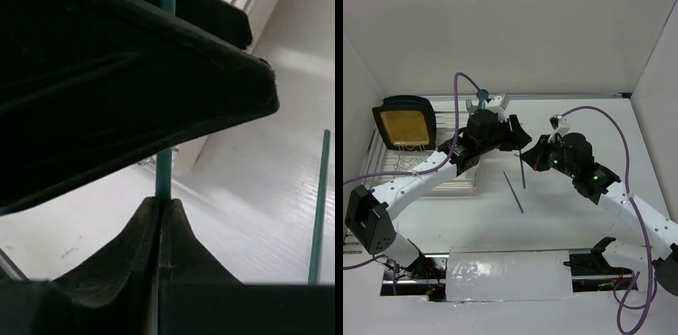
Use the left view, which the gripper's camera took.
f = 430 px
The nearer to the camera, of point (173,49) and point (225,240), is point (173,49).
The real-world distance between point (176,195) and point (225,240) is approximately 7.5 cm.
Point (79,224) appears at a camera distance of 52.3 cm.
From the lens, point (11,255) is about 58.7 cm away.
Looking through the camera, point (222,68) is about 10.2 cm away.
